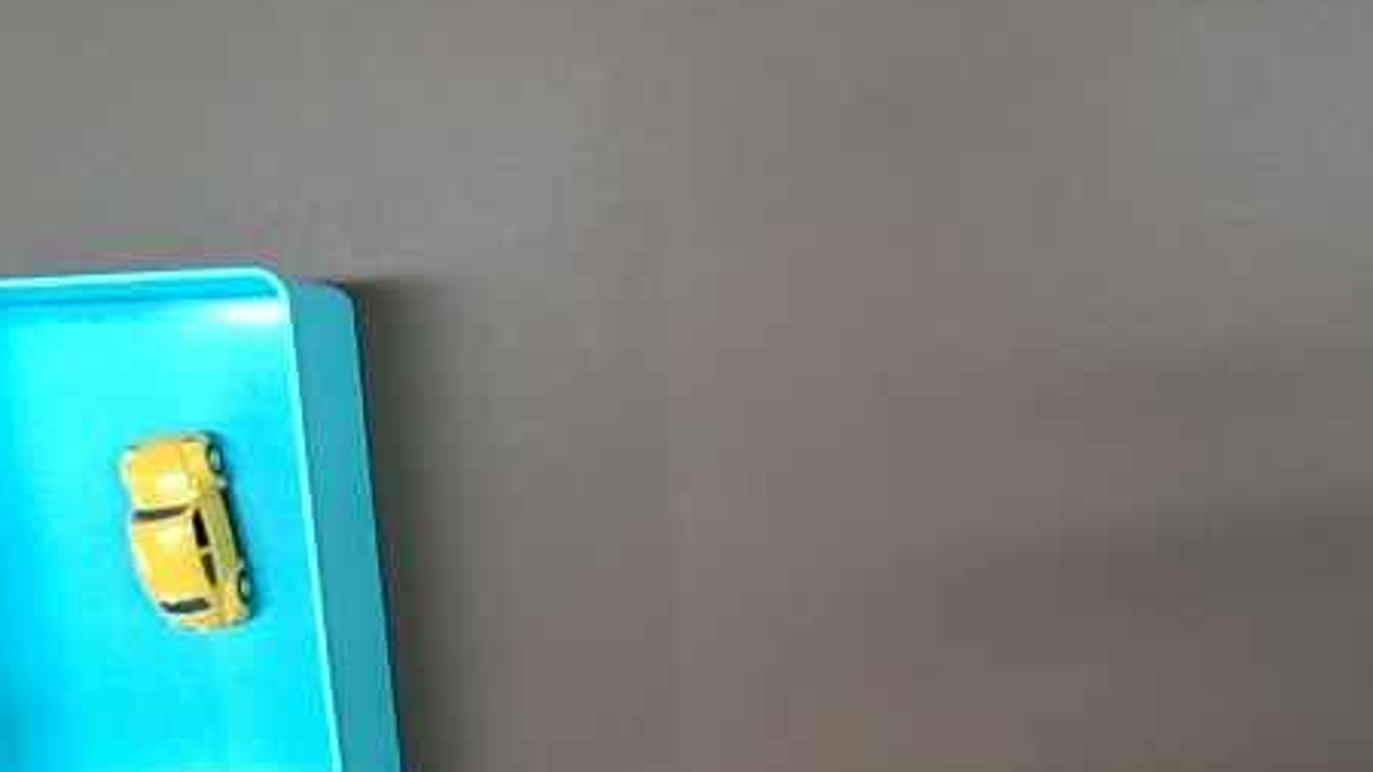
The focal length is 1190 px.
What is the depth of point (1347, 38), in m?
0.547
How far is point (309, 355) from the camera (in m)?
0.541
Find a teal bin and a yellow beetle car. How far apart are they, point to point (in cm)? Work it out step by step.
Teal bin: pixel (83, 770), depth ≈ 66.5 cm
Yellow beetle car: pixel (190, 566), depth ≈ 60.2 cm
Gap in the image plane ≈ 14.8 cm
Depth gap = 66.5 - 60.2 = 6.3 cm
Total distance = √(gap in the image plane² + depth gap²) = √(14.8² + 6.3²) = 16.1 cm
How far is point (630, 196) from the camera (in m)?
0.581
